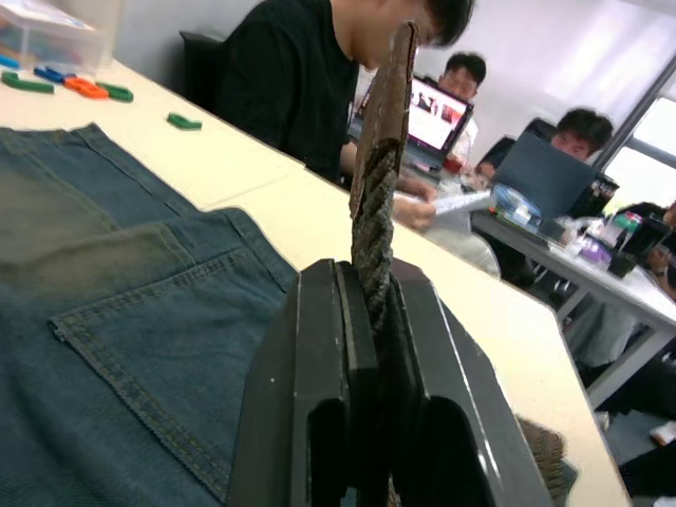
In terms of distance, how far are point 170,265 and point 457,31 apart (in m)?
0.77

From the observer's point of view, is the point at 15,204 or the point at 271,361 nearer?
the point at 271,361

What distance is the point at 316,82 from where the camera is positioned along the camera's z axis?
0.84m

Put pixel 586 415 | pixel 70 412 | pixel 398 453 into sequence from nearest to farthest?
pixel 398 453 → pixel 70 412 → pixel 586 415

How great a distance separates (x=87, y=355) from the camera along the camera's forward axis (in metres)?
0.20

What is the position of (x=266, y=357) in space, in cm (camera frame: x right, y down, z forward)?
(-1.0, 1.6, 6.4)

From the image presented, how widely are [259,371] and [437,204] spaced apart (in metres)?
0.86

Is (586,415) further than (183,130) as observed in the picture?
No

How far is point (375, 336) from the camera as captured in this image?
68 millimetres

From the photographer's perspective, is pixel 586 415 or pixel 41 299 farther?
pixel 586 415

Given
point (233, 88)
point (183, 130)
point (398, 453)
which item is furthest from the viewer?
point (233, 88)

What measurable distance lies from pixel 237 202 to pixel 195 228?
0.12m

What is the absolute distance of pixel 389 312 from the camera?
70 millimetres

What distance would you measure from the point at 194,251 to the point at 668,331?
1.41 m

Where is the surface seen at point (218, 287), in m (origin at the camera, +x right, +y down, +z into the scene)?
(-0.081, 0.025, 0.290)

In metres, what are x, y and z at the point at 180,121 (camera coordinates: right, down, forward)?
(-0.209, -0.177, 0.561)

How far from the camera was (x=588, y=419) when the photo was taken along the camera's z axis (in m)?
0.38

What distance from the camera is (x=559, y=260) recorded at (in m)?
1.21

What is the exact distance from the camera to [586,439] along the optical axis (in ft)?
1.15

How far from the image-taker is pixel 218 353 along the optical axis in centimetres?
24.4

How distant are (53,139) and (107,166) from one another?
0.05 m

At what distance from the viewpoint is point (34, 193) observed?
0.30m

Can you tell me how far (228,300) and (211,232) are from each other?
2.67 inches
